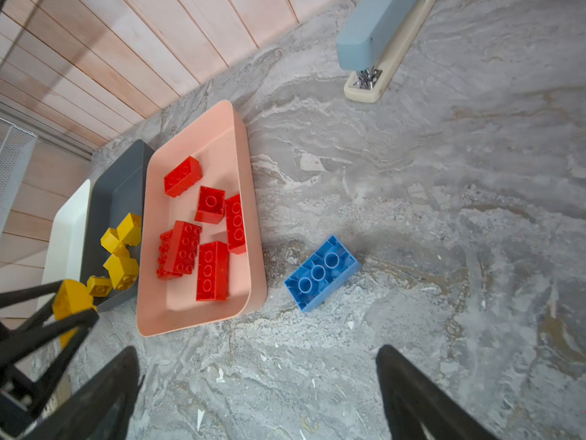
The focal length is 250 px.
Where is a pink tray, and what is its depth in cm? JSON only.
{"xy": [213, 139], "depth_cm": 39.8}
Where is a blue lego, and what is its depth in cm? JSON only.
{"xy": [332, 264], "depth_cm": 22.0}
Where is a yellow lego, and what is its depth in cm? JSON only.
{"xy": [130, 227], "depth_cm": 40.9}
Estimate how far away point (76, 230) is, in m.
0.63
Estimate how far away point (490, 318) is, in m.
0.17
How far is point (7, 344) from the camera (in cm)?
17.8
